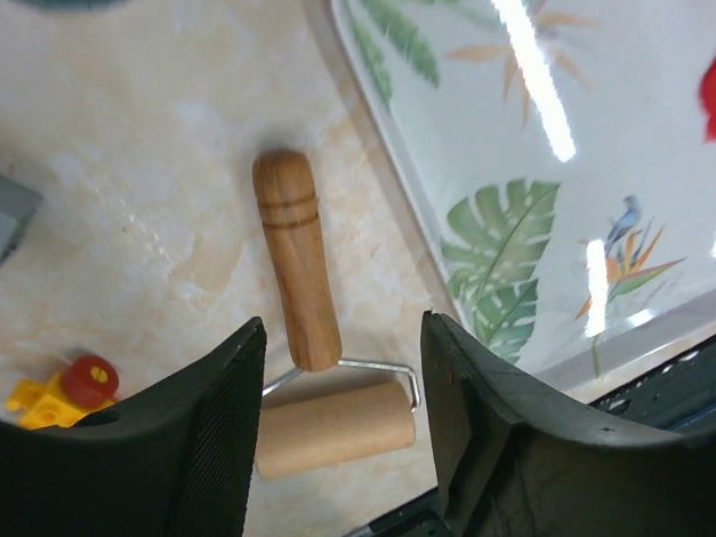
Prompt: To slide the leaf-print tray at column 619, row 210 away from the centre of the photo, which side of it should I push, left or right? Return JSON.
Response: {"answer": "left"}

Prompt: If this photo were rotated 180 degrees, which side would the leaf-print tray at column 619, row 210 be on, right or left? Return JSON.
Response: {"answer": "left"}

